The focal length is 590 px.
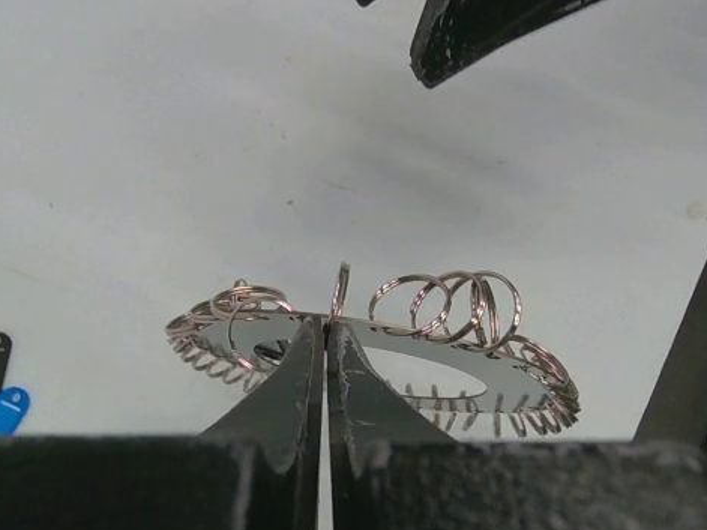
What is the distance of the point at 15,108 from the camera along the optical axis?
1.557 feet

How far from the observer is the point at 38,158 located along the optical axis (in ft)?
1.47

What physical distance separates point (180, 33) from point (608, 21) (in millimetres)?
343

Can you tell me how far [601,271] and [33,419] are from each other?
0.36 m

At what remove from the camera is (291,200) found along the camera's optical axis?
0.41 m

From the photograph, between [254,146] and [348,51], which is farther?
[348,51]

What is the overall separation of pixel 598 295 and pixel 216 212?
0.830 ft

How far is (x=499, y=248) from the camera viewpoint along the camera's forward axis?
37.2 centimetres

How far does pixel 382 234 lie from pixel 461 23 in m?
0.21

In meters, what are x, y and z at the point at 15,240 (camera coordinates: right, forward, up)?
(-0.246, 0.416, 0.018)

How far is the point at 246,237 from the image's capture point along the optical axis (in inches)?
15.56

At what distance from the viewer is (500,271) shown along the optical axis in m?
0.36

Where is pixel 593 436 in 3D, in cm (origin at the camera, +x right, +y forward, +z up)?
(12.9, 31.7, -9.2)

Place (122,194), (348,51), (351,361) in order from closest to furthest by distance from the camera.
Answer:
(351,361), (122,194), (348,51)

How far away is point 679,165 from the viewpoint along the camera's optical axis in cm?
38.6

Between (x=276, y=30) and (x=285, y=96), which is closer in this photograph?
(x=285, y=96)

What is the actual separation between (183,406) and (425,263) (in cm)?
17.2

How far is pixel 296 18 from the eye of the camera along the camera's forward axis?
48.5 cm

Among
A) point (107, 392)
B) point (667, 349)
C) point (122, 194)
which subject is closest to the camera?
point (667, 349)

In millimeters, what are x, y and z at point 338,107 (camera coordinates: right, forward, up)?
(-11, 438, 118)

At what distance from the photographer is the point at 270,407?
0.09 metres

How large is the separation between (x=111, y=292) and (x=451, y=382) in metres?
0.23

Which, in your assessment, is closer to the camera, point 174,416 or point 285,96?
point 174,416
